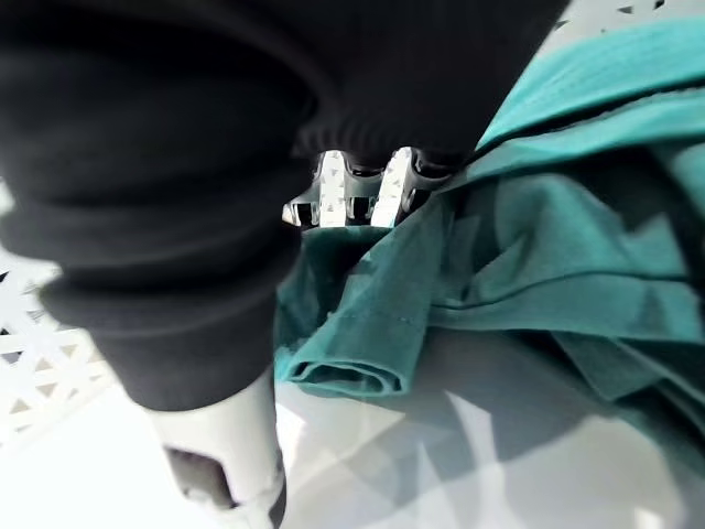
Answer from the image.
- Which of pixel [462, 452] or pixel [297, 110] is the shorter distance from the camera?
- pixel [297, 110]
- Estimate the distance between the camera and pixel [492, 385].
- 128 mm
- Find the difference in distance from the camera, pixel [361, 504] versus pixel [179, 411].
- 48 mm
- camera to pixel [695, 388] distance pls
- 87 mm
